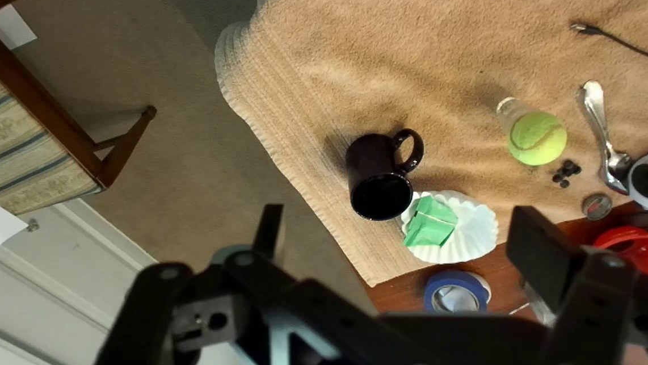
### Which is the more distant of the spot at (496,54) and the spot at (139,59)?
the spot at (139,59)

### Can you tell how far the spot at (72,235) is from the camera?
162.0 cm

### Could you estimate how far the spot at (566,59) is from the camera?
53.2 cm

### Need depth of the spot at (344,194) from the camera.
65.8 cm

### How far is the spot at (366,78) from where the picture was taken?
53.7 cm

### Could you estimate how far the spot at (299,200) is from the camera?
173.2 cm

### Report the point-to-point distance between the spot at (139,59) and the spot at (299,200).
79.3 cm

